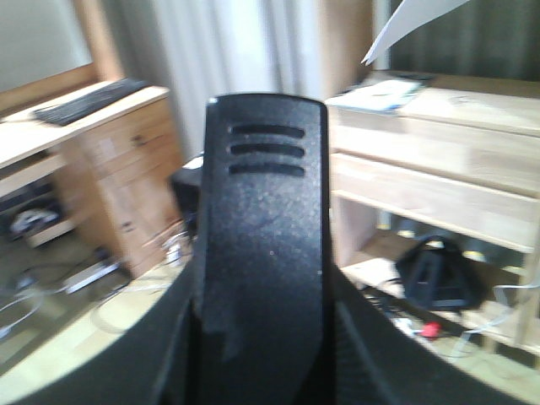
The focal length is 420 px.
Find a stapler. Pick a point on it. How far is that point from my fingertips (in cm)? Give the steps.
Where the fingertips would meet: at (262, 289), depth ≈ 12.0 cm
Stapler: at (263, 236), depth ≈ 9.9 cm
Ahead = object depth − fingertip depth = 9.9 − 12.0 = -2.1 cm
Right of the fingertips ≈ 0.0 cm
Down from the fingertips ≈ -1.8 cm
Total distance = √(ahead² + right² + down²) = √((-2.1)² + 0.0² + (-1.8)²) = 2.8 cm
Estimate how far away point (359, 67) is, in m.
1.23
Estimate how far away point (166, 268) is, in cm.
178.2
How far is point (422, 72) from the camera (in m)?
1.24
